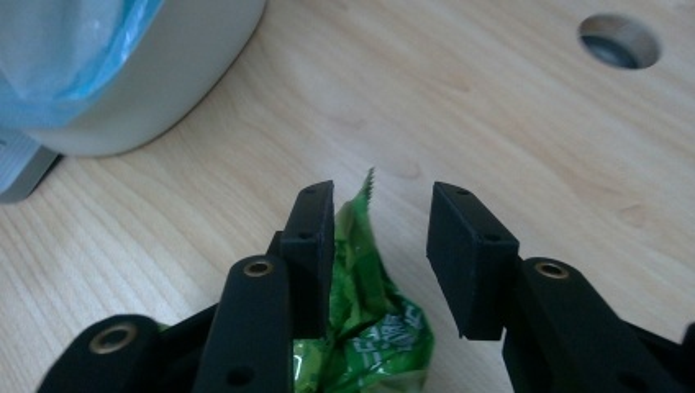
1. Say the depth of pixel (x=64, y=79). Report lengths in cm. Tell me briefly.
The depth is 13 cm.
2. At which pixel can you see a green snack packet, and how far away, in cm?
(x=367, y=328), 12 cm
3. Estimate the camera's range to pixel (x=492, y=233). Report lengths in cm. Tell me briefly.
8 cm from the camera.
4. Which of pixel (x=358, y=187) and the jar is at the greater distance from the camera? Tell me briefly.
No jar in view, so I can't say.
